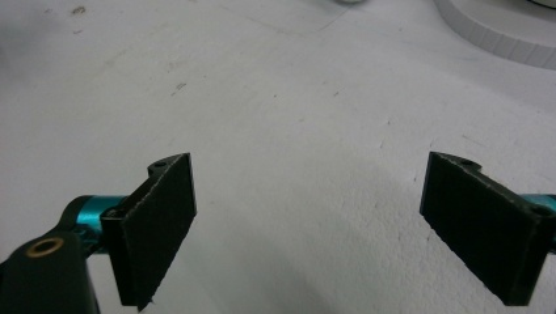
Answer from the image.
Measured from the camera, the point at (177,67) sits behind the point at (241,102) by 0.037 meters.
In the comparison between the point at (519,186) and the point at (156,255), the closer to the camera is the point at (156,255).
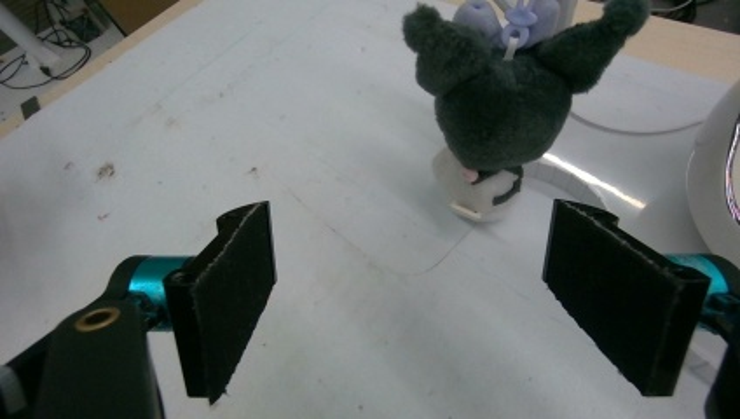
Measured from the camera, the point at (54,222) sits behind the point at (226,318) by 0.250 meters.
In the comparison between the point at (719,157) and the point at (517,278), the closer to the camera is the point at (719,157).
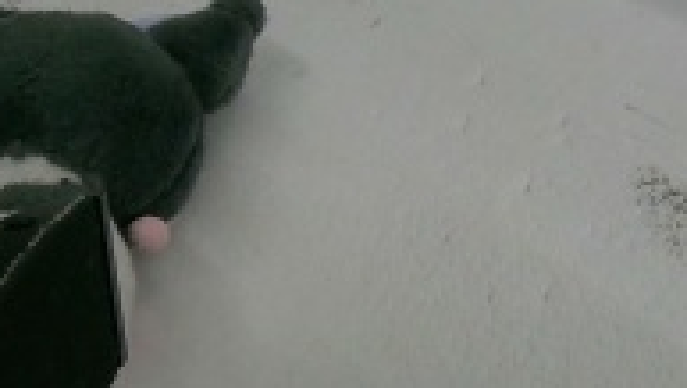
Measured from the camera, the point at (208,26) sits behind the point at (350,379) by 0.033 meters.
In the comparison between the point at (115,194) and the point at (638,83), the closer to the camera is the point at (115,194).
